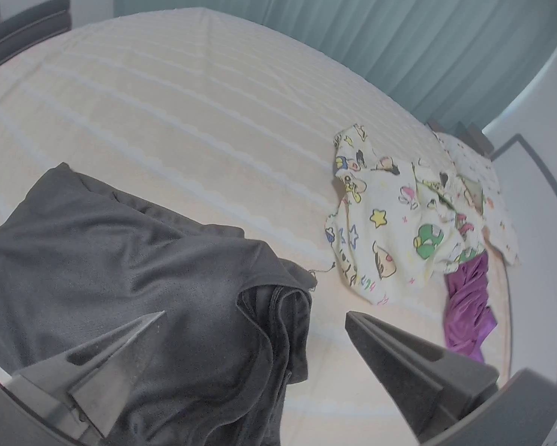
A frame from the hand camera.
Between the spot at pixel (x=255, y=174) and the spot at pixel (x=200, y=269), the more distant from the lens is the spot at pixel (x=255, y=174).
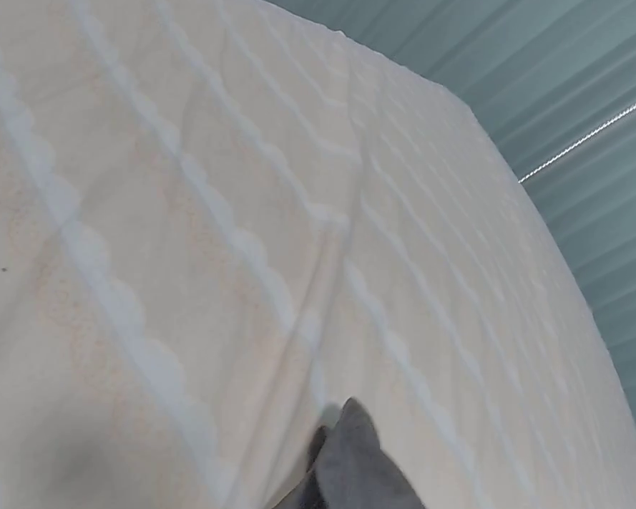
Between the spot at pixel (x=459, y=293) and the spot at pixel (x=336, y=439), the more distant from the lens is the spot at pixel (x=459, y=293).
